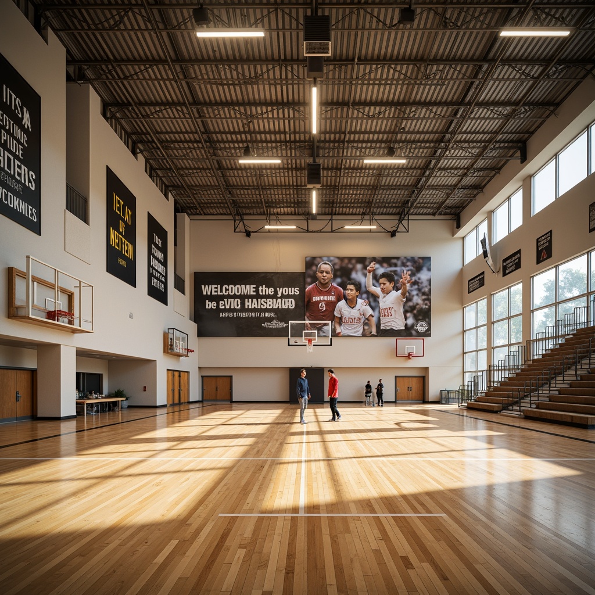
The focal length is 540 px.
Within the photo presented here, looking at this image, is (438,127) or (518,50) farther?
(438,127)

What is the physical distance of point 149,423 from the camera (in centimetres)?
1677

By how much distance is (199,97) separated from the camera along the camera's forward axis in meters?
20.3

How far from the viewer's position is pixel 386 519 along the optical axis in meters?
5.48

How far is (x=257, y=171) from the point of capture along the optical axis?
27219 millimetres

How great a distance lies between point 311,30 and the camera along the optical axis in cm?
1334

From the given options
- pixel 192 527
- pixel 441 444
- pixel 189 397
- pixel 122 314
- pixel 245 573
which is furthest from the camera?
pixel 189 397

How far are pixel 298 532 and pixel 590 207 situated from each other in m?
18.0

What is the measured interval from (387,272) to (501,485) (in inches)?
1069

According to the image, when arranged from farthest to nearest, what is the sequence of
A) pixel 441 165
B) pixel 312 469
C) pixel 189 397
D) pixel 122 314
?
pixel 189 397 → pixel 441 165 → pixel 122 314 → pixel 312 469

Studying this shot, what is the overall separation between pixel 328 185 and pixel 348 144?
5341 mm

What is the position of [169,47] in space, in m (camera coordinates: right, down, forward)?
(-4.00, -7.82, 16.73)

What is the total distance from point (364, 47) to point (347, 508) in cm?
1529

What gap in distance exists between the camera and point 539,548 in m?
4.52

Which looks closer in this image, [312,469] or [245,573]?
[245,573]

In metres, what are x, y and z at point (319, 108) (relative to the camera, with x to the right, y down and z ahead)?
(0.85, -7.32, 20.80)

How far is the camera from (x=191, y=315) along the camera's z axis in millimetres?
34156

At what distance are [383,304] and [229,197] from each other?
1157 centimetres

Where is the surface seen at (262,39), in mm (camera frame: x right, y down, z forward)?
(-1075, -8015, 16656)

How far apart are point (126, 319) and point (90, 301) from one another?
158 inches

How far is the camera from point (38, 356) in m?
16.2

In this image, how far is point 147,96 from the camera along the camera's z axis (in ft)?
65.6

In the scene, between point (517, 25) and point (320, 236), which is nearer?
point (517, 25)
